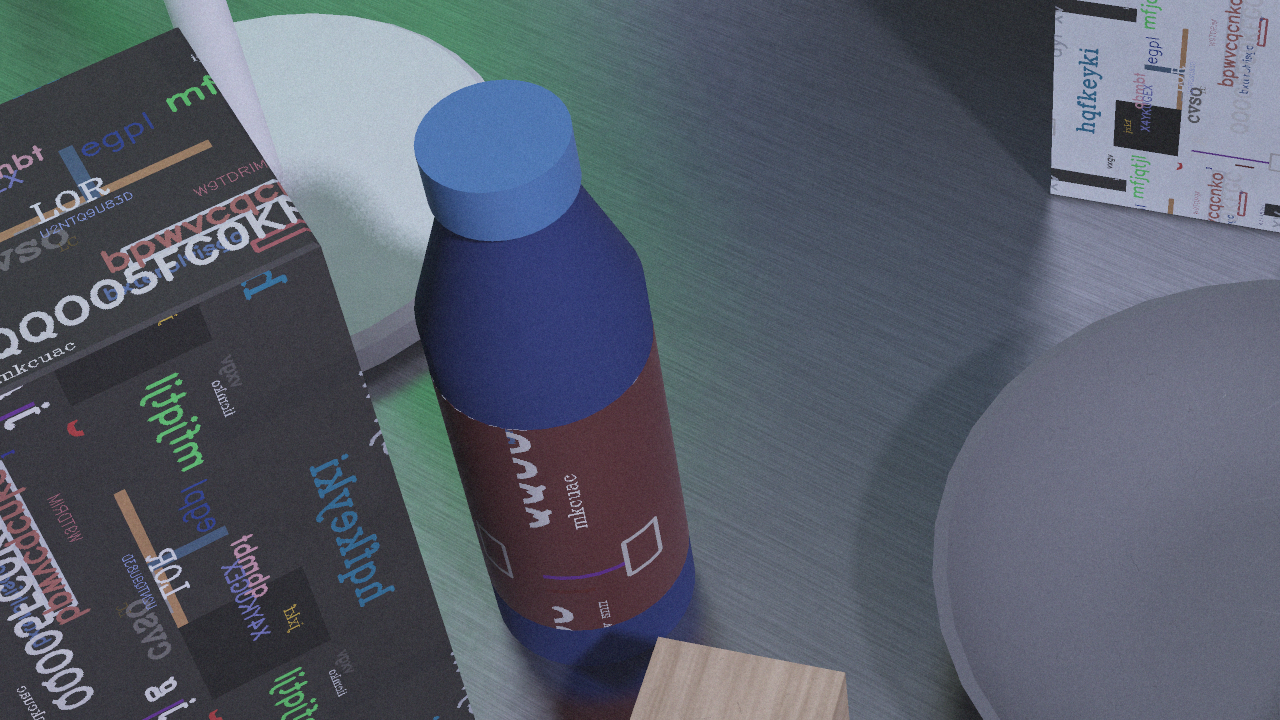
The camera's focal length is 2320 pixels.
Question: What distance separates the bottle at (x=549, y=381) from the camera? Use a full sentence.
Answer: The range from the camera to the bottle at (x=549, y=381) is 45.3 cm.

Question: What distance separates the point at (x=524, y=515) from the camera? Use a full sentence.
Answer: The range from the camera to the point at (x=524, y=515) is 48.8 cm.

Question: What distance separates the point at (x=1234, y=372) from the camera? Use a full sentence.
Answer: The range from the camera to the point at (x=1234, y=372) is 54.0 cm.

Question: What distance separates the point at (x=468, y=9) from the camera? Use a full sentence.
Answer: The range from the camera to the point at (x=468, y=9) is 68.2 cm.

